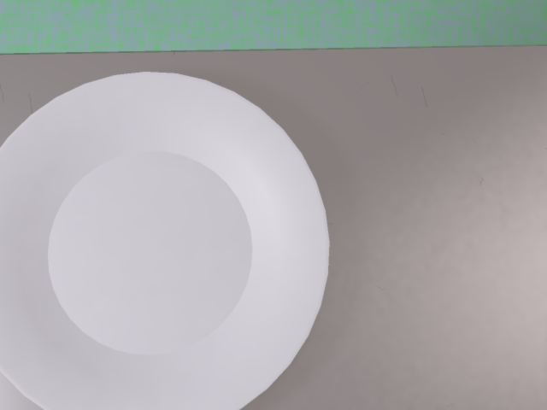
From the lens, point (165, 90) is about 583 millimetres away.
The distance separating point (59, 306) and the plate near (155, 248) is roughly 80 millimetres.
Measured point to point, point (253, 231) and point (8, 214) are 177 millimetres apart.
